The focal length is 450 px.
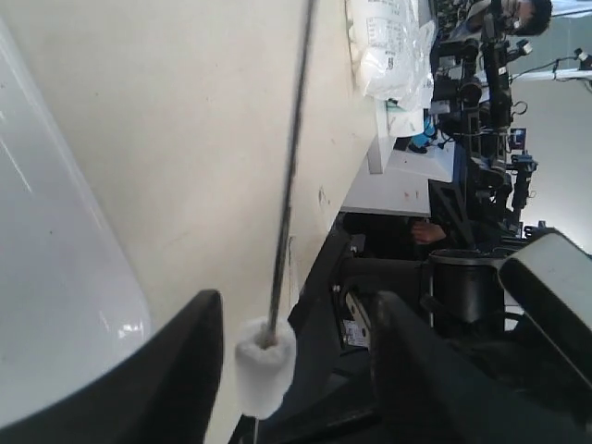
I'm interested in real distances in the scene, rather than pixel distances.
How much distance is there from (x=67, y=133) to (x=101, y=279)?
0.068 m

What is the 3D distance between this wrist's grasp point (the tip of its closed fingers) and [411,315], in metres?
0.032

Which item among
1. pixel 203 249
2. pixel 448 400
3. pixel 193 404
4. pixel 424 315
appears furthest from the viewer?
pixel 424 315

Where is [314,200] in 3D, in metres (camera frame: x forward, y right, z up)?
(0.496, 0.021, 0.001)

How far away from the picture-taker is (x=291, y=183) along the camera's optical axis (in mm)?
441

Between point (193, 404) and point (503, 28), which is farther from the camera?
point (503, 28)

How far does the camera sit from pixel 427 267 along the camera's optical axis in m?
0.455

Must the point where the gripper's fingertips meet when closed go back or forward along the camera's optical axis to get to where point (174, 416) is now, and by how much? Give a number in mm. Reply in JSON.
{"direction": "back", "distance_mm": 40}

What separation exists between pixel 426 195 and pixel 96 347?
152.9 cm

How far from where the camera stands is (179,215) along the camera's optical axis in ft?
0.911

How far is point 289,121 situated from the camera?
43.9cm

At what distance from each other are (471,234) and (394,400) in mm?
1601

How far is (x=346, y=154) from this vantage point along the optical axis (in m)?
0.619

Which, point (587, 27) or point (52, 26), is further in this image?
point (587, 27)

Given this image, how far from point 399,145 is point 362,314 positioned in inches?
49.66

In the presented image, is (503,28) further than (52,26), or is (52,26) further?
(503,28)

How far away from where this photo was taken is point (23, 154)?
0.180 metres

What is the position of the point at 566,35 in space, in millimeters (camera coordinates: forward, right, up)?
(3485, 2060, 1251)

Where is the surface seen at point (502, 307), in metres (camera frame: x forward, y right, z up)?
(0.425, 0.193, -0.099)

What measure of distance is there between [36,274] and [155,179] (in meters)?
0.088

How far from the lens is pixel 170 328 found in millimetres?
94

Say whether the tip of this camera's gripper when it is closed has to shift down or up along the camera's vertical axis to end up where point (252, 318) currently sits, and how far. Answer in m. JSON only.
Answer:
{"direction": "down", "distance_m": 0.061}

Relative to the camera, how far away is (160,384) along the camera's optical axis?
74mm

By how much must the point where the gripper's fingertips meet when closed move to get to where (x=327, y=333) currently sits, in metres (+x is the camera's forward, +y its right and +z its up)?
(0.355, 0.033, -0.106)

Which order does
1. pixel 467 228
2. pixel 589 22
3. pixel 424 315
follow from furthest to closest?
1. pixel 589 22
2. pixel 467 228
3. pixel 424 315

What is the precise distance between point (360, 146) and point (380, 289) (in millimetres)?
280

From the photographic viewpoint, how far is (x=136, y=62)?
0.816ft
